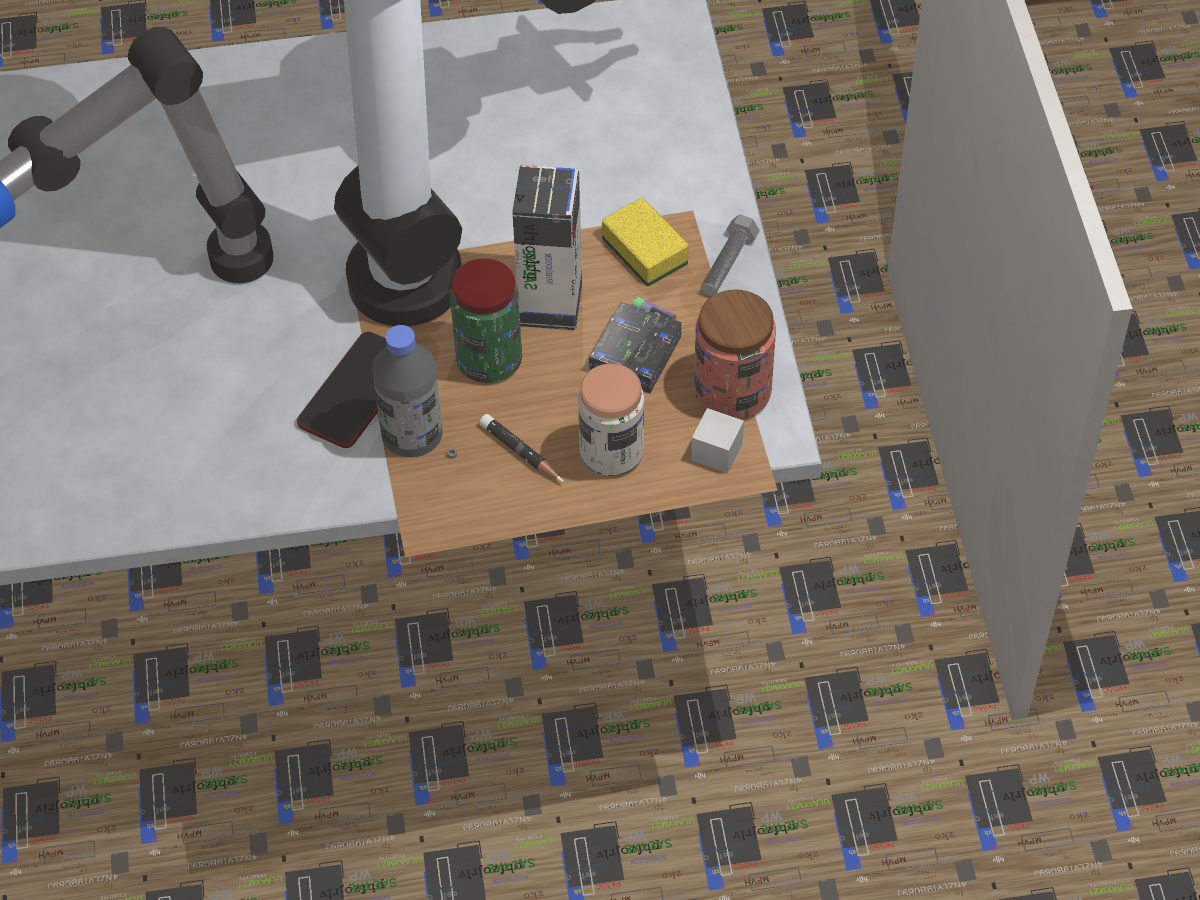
In camera coordinates, the marker at pixel [517, 446] has a depth of 2.72 m.
In the comparison between the box at pixel [637, 343] and the spot at pixel [758, 171], the closer to the camera is the box at pixel [637, 343].
The camera is separated from the spot at pixel [587, 402] by 2.62 m.
Comparing the spot at pixel [263, 723] with the bottle at pixel [407, 395], the object at greater depth is the spot at pixel [263, 723].
The distance of the jar at pixel [611, 419] from the marker at pixel [517, 446] is about 0.14 m.
